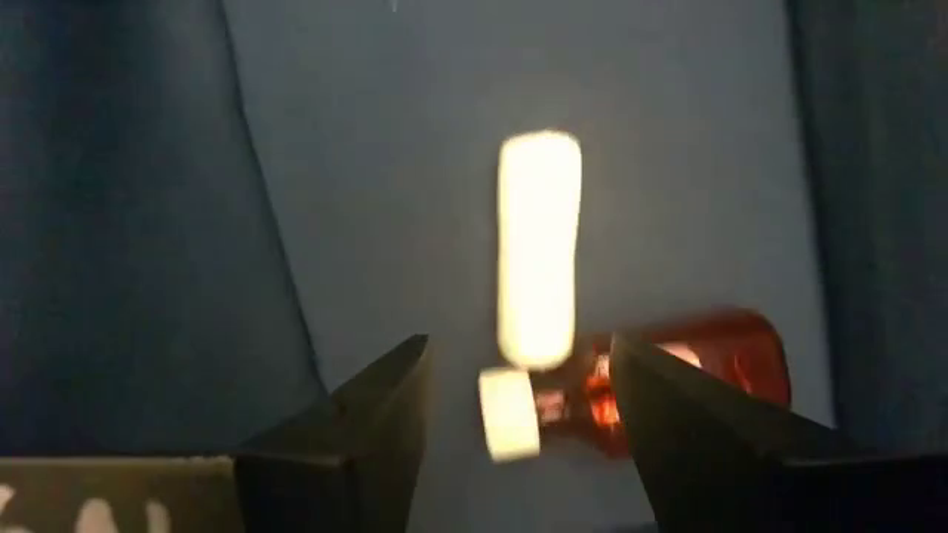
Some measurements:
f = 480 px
Operator: Shift needed to aim at the red bottle located at (x=742, y=351), excluding any forward motion?
[a] 83 millimetres to the right, then 30 millimetres down
[b] 83 millimetres to the left, then 30 millimetres up
[c] 83 millimetres to the left, then 30 millimetres down
[d] 83 millimetres to the right, then 30 millimetres up
Robot: [a] 83 millimetres to the right, then 30 millimetres down
Operator: Tell me whether the jaws would still fall short of the red bottle located at (x=742, y=351) once pushed 100 millimetres along their axis.
[a] No
[b] Yes
Robot: [a] No
